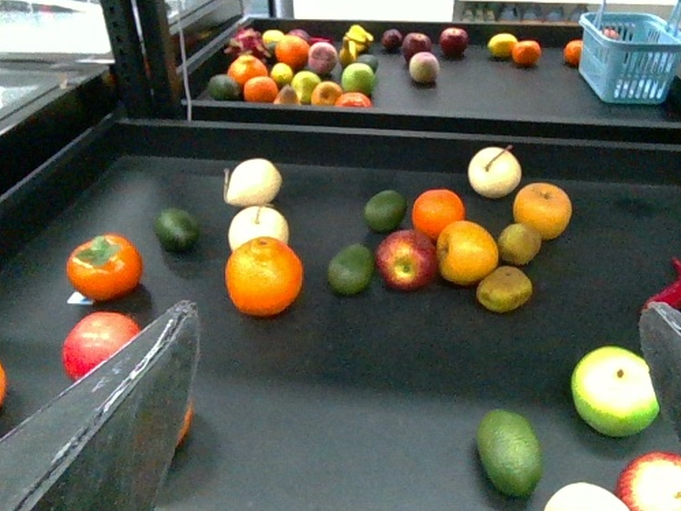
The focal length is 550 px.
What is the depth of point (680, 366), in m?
0.089
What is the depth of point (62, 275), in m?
0.759
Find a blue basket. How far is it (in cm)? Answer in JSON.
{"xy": [632, 55], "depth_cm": 122.9}
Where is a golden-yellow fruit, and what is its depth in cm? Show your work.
Position in the image: (467, 252)
Edges: (468, 220), (468, 286)
Size in the image = 286 - 220 = 66 px
True size: about 8.9 cm
Distance from the camera = focal length * true size / size in the image = 550 * 8.9 / 66 = 74.2 cm
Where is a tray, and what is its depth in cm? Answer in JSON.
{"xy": [344, 399], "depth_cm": 58.3}
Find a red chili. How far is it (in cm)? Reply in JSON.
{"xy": [674, 284], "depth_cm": 71.8}
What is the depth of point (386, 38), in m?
1.626
